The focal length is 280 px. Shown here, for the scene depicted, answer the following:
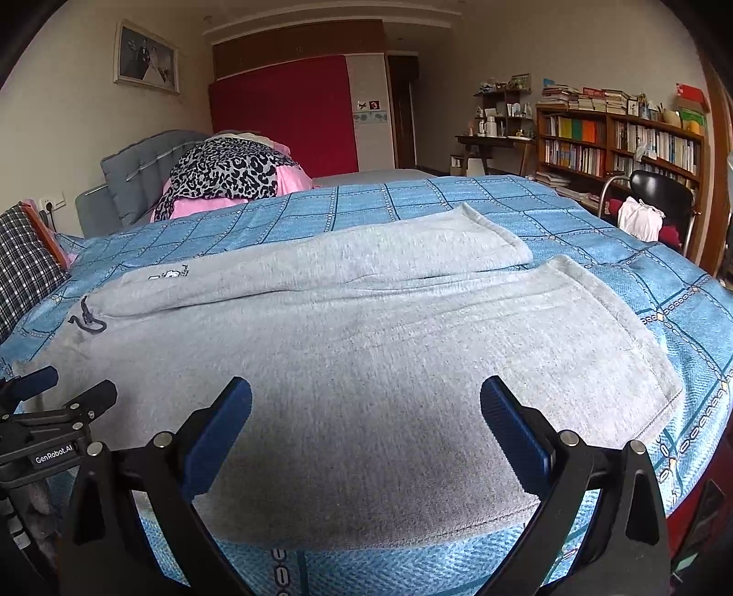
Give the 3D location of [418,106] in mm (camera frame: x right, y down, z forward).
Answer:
(1053, -3728, 4429)

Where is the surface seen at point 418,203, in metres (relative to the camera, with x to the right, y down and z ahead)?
(0.125, -0.221, 0.611)

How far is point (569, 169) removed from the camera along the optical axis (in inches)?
66.18

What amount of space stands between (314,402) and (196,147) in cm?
171.7

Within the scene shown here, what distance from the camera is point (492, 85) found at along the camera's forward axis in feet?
7.451

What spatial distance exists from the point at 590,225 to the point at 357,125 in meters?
3.666

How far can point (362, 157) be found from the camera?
3.488m

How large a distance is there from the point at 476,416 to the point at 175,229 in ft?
2.709

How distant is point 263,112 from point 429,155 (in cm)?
293.3

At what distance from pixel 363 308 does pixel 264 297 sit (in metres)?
0.115

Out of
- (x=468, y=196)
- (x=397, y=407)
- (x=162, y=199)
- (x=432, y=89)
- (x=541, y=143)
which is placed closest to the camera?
(x=397, y=407)

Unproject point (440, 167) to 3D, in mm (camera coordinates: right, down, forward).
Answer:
(1262, -2181, 4168)

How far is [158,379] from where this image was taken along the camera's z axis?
0.185 meters

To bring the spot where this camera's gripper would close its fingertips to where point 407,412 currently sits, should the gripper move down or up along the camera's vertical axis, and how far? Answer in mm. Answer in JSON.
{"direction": "down", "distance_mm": 28}

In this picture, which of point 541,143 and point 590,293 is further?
point 541,143

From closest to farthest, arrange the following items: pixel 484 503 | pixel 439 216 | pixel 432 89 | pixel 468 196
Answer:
pixel 484 503, pixel 439 216, pixel 468 196, pixel 432 89

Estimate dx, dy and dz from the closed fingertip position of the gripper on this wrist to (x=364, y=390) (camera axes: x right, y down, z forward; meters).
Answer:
(0.000, 0.019, 0.040)

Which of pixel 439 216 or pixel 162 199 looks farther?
pixel 162 199

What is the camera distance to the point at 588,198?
1581mm

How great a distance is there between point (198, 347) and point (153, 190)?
1.689 m

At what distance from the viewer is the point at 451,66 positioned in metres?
2.986

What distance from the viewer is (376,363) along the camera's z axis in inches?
7.42

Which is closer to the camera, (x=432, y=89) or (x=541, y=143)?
(x=541, y=143)

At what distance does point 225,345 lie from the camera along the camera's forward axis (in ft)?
0.738

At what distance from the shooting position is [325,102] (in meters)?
2.868

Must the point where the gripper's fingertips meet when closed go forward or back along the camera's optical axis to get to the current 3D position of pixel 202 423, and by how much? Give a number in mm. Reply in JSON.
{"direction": "back", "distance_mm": 57}

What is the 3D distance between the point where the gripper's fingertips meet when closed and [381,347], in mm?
74
